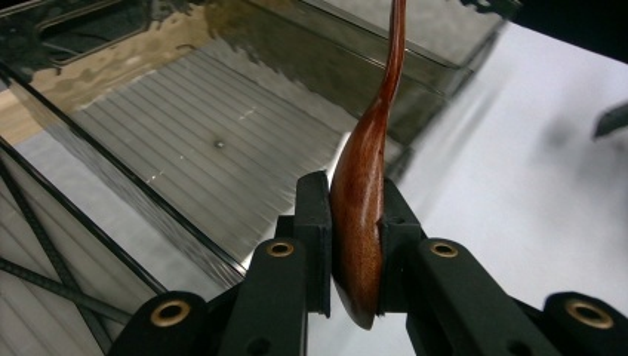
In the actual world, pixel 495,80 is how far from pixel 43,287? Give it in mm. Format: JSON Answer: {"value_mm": 408}
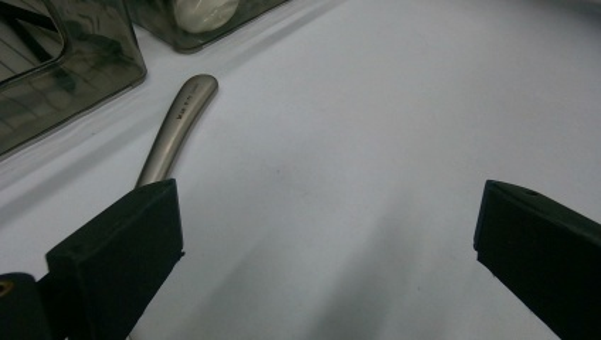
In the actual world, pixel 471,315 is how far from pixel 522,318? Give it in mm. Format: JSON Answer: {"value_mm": 22}
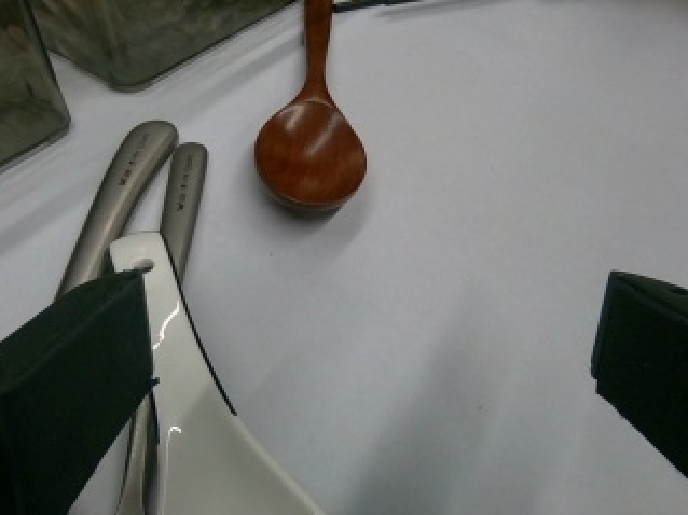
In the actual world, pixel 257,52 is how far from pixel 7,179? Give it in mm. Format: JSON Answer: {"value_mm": 129}
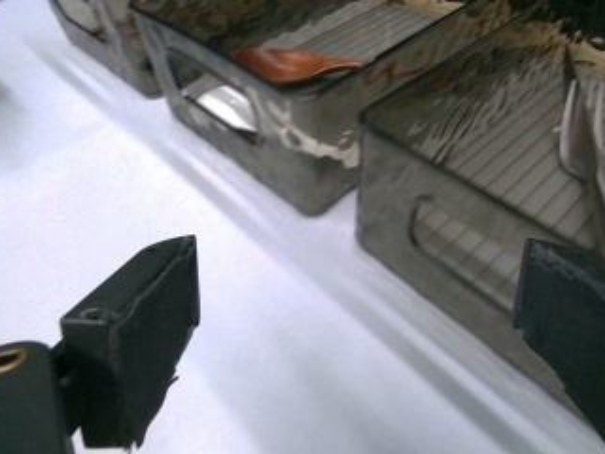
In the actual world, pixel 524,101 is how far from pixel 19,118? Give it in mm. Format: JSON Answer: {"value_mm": 367}
